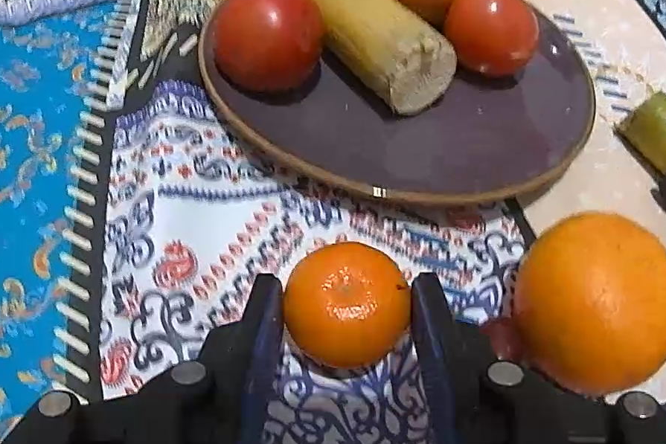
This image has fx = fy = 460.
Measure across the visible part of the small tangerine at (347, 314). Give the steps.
True size ≈ 3.4 cm
Opposite edges: (347, 242), (347, 370)
Size in the image = 370 − 242 = 128 px
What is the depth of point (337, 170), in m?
0.161
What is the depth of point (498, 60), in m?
0.203
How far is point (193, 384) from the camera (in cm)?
7.3
